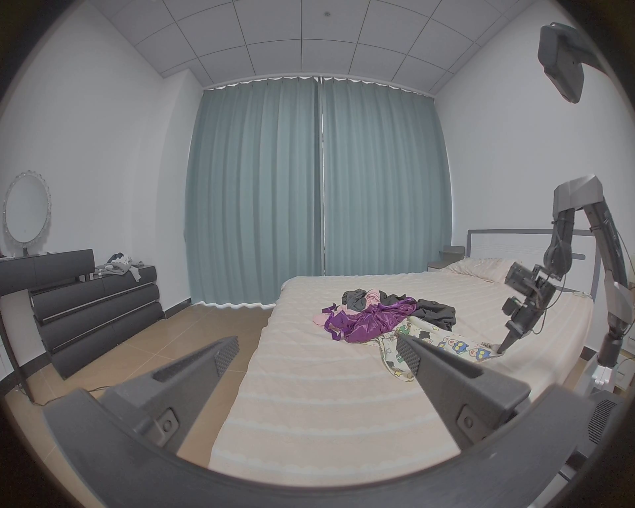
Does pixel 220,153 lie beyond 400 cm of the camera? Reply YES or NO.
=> NO.
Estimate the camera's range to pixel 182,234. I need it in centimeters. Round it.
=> 165 cm.
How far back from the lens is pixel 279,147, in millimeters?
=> 1675 mm.
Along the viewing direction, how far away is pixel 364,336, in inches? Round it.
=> 20 in.
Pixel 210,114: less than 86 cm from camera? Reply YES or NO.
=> NO.
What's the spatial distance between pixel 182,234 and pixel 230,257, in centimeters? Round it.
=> 65 cm.
